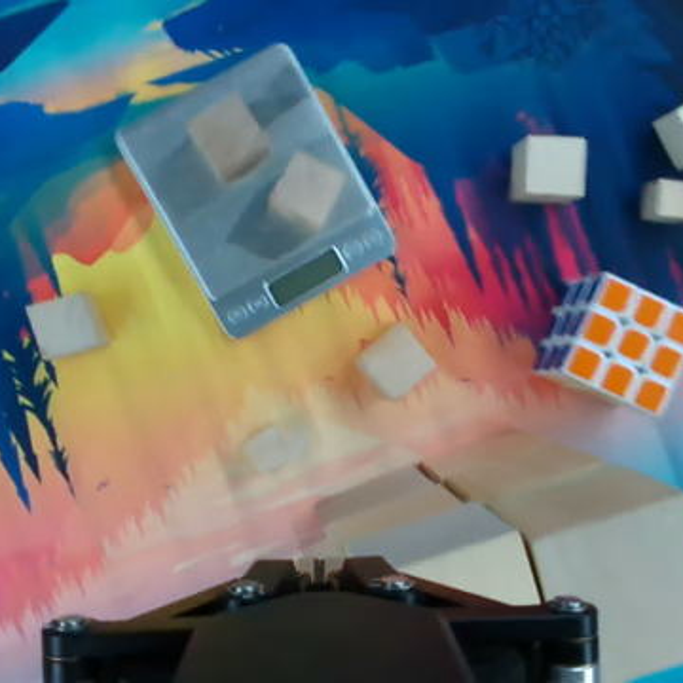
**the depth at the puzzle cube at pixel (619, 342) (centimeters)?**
About 43.4 centimeters.

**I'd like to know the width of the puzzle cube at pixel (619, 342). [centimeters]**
About 6.9 centimeters.

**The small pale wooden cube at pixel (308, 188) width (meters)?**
About 0.029 meters.

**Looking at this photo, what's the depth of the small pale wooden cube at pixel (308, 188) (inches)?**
About 16.8 inches.

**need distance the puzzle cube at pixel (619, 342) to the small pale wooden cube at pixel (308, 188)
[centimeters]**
About 17.5 centimeters.

